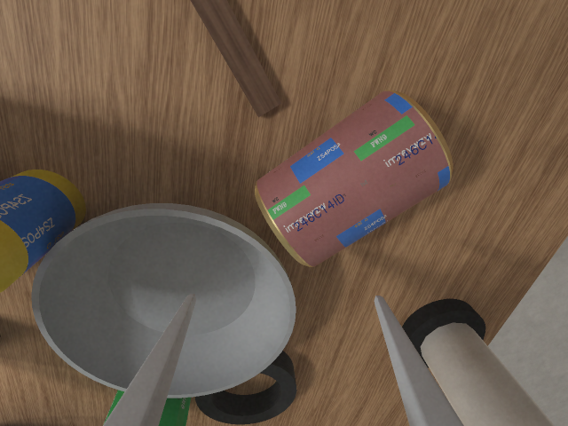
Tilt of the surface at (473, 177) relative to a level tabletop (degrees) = 0
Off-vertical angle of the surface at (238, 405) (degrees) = 0
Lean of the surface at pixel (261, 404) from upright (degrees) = 0
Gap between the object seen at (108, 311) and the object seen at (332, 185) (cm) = 1.6
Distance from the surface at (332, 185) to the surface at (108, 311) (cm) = 23.1
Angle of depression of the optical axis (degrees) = 63
